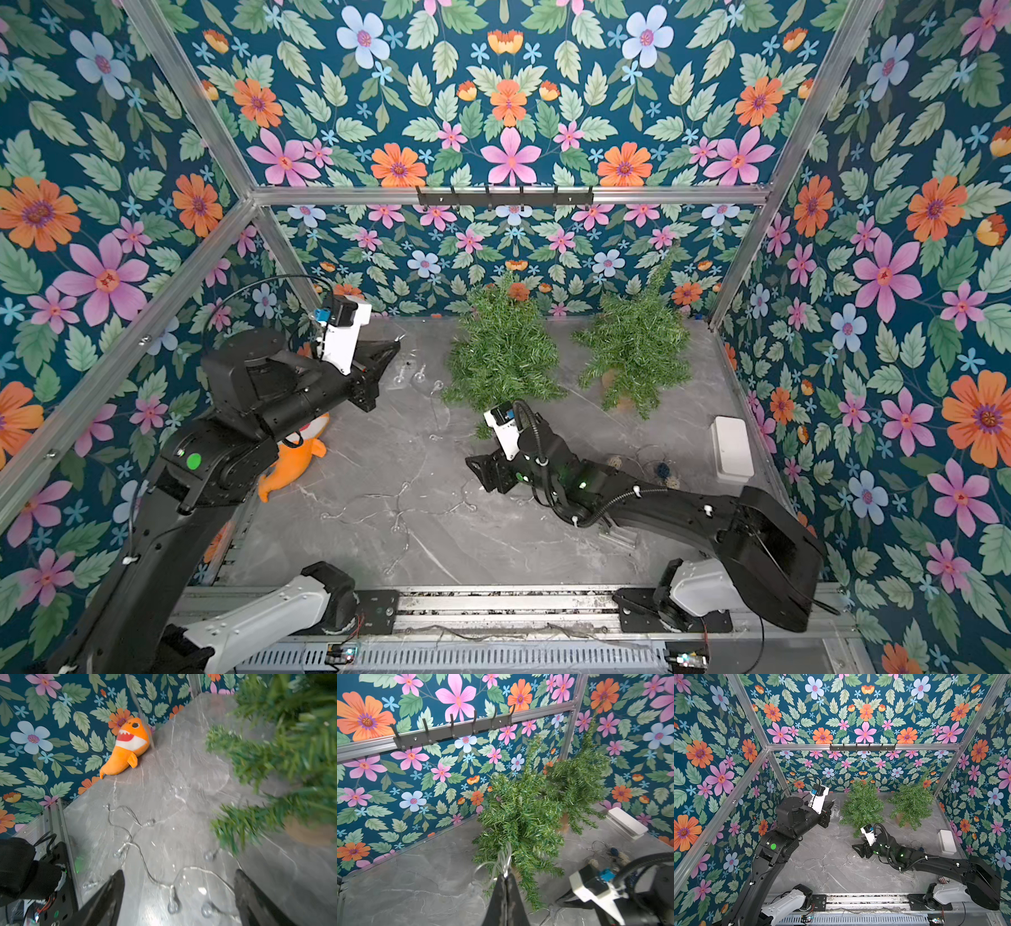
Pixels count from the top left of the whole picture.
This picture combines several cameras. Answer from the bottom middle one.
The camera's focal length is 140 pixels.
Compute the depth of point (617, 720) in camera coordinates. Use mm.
630 millimetres.

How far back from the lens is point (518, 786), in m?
0.290 metres.

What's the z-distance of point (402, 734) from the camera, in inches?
16.2 inches.

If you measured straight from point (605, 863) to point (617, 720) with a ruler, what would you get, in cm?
59.1 centimetres.

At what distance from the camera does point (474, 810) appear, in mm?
753 millimetres.

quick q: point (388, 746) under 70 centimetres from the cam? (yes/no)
Yes.

